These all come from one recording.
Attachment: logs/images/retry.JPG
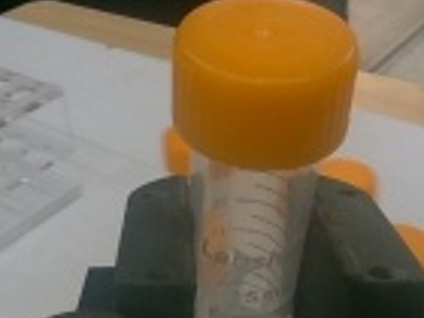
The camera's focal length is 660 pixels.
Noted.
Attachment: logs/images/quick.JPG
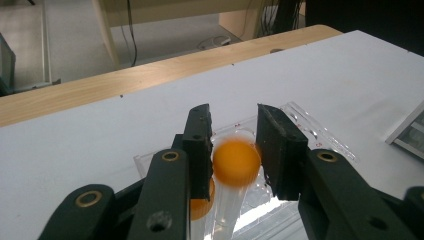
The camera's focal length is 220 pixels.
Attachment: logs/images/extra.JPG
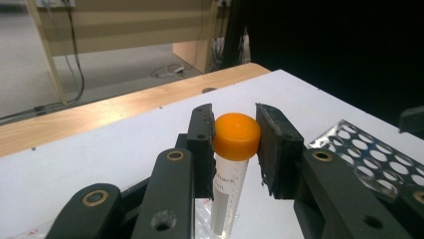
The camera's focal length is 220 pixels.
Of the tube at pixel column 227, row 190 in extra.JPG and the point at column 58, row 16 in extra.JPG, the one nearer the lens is the tube at pixel column 227, row 190 in extra.JPG.
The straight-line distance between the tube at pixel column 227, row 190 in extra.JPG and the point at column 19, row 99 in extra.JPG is 75.5 in.
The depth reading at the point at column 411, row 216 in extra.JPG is 2.2 in.
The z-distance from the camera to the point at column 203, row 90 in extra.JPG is 20.8 in.
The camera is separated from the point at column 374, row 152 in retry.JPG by 17.1 in.
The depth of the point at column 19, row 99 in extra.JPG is 58.3 in.
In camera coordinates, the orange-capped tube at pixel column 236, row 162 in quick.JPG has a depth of 3.4 in.
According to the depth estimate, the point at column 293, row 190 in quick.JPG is 2.7 in from the camera.
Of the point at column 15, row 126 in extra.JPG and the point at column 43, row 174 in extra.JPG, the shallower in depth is the point at column 43, row 174 in extra.JPG.
